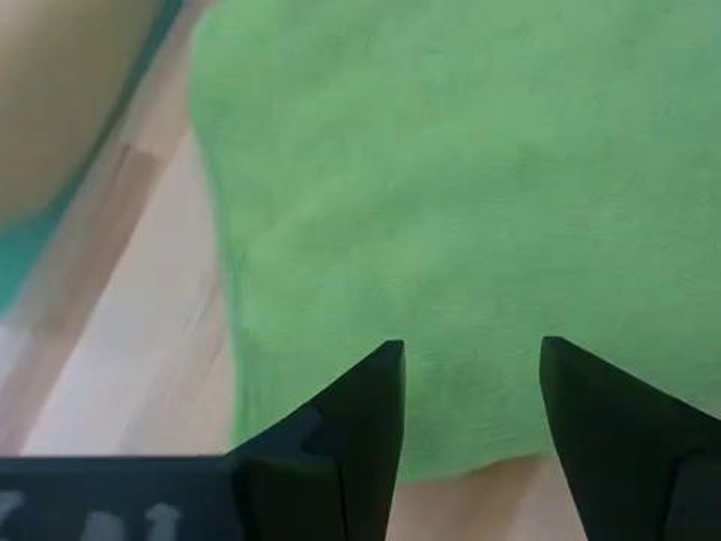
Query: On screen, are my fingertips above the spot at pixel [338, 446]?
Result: Yep.
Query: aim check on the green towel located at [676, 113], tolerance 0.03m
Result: nope
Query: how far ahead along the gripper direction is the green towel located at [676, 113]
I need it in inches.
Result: Roughly 1.5in.
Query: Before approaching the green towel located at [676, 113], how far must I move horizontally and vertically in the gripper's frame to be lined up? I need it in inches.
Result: Right 2.2in, up 2.1in.
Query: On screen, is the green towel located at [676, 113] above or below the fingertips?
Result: Above.
